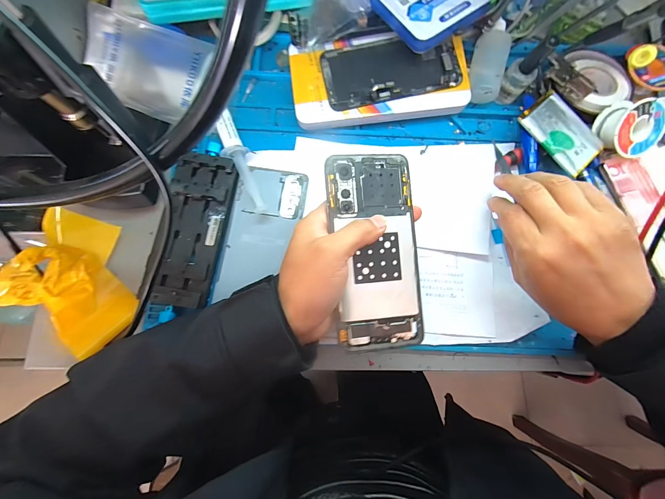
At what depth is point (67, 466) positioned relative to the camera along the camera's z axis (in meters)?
0.20

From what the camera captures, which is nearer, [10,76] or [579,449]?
[10,76]

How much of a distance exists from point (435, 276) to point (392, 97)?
0.19 meters

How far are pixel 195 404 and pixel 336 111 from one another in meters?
0.29

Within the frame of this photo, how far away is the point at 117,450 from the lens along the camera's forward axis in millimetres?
209

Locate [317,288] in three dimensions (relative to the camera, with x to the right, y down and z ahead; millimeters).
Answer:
(-11, 27, 207)

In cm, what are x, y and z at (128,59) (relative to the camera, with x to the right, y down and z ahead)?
(-21.6, -20.0, 31.4)

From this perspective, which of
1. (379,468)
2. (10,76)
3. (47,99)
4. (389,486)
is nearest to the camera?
(10,76)

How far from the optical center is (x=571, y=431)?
3.701ft

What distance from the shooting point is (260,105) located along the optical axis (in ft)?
1.11

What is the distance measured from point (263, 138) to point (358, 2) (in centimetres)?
17.1

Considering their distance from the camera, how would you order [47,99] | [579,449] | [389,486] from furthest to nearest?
[579,449] > [389,486] > [47,99]

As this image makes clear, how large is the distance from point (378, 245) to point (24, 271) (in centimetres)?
28.0

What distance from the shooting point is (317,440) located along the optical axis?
0.42 m

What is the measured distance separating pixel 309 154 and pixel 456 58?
187 millimetres

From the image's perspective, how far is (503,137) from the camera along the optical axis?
0.33m

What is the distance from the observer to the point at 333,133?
0.33 m

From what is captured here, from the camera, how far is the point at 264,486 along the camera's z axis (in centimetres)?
21.4

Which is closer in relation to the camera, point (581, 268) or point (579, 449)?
point (581, 268)

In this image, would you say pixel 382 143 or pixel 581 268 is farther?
pixel 382 143

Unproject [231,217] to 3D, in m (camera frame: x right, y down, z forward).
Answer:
(-0.104, -0.033, 0.305)

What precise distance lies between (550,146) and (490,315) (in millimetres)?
177

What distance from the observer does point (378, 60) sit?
0.32 metres
